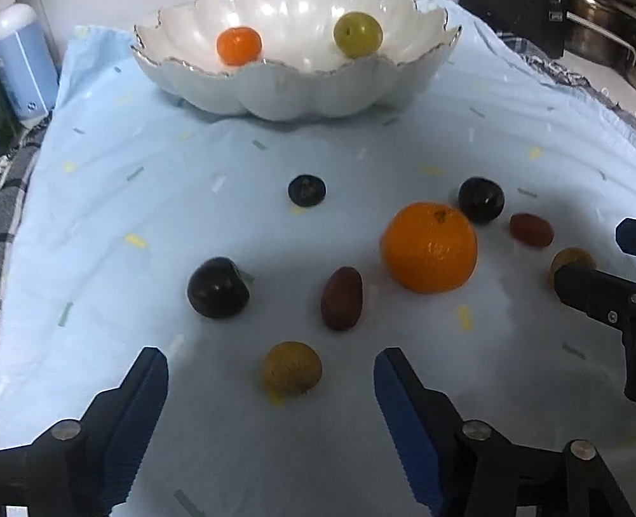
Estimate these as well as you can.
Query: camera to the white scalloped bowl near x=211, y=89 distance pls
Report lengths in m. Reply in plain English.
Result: Looking through the camera, the white scalloped bowl near x=211, y=89 is about 0.227 metres away.
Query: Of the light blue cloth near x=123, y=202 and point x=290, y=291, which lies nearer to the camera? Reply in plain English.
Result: Of the light blue cloth near x=123, y=202 and point x=290, y=291, nearest the camera position is point x=290, y=291.
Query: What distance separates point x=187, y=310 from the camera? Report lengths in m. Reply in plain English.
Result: The distance from the camera to point x=187, y=310 is 0.177 metres.
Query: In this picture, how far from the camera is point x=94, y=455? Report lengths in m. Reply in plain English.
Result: Point x=94, y=455 sits 0.061 metres from the camera.
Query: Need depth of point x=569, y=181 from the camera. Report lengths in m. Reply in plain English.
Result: The estimated depth of point x=569, y=181 from the camera is 0.248 metres.
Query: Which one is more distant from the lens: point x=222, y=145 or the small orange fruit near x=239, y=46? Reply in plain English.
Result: As for point x=222, y=145 and the small orange fruit near x=239, y=46, the farther away is the small orange fruit near x=239, y=46.
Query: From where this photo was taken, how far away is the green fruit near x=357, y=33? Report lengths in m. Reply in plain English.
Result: The camera sees the green fruit near x=357, y=33 at a depth of 0.327 metres.
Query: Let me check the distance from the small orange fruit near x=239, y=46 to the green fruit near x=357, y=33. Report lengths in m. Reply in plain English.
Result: The small orange fruit near x=239, y=46 and the green fruit near x=357, y=33 are 0.114 metres apart.
